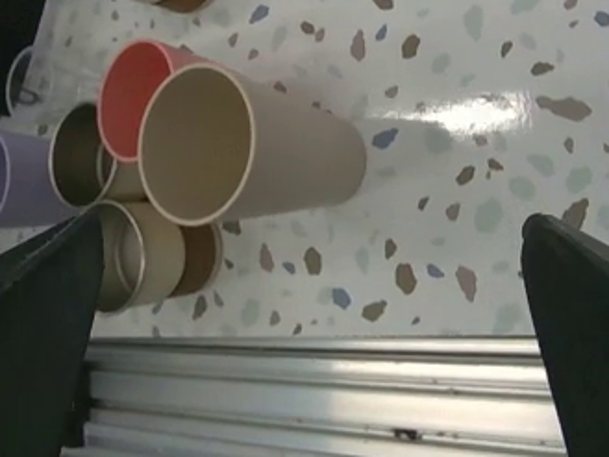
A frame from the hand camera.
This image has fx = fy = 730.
**If this photo were mirrored horizontally, which would appear on the left, the metal strip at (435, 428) or the red-pink cup at (147, 61)?**
The metal strip

**From the camera's view, to catch the red-pink cup at (147, 61) before it topples sideways into the metal strip, put the support on its right or left side?**
Right

